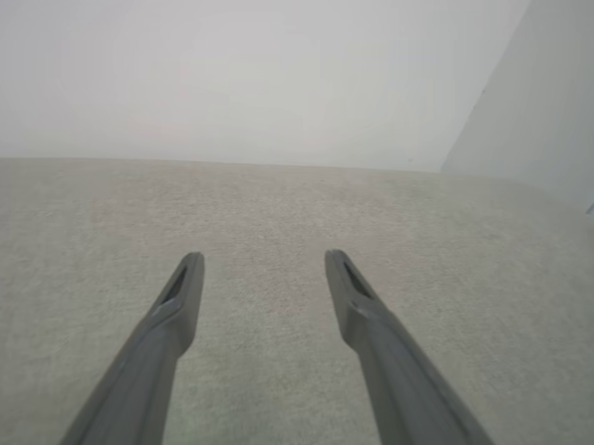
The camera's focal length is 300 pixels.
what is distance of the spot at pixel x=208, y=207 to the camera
About 28.6 cm
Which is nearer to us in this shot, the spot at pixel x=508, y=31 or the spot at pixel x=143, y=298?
The spot at pixel x=143, y=298
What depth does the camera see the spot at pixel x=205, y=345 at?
About 17.8 cm
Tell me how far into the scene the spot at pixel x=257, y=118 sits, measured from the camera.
About 53.3 cm
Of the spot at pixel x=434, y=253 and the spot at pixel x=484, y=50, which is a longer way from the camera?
The spot at pixel x=484, y=50
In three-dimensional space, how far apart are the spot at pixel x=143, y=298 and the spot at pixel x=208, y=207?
About 11.6 cm
